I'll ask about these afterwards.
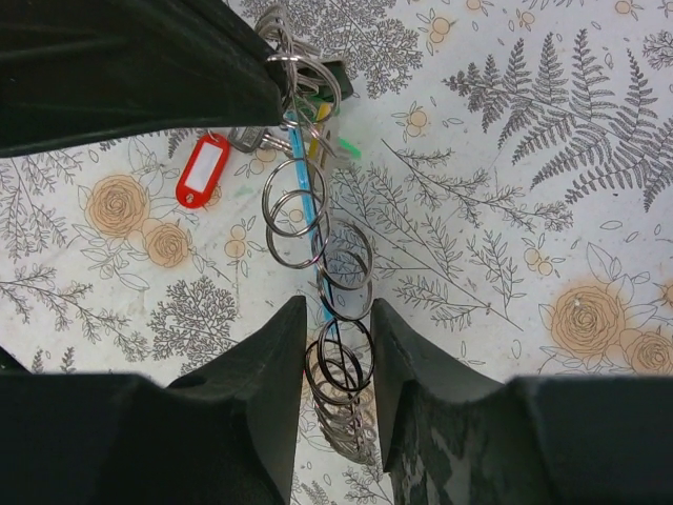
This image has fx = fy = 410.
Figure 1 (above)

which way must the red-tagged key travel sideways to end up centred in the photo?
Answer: right
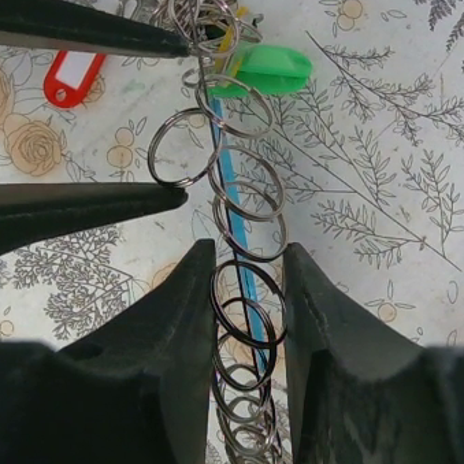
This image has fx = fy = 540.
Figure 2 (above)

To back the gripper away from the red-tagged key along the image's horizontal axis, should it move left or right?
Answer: right
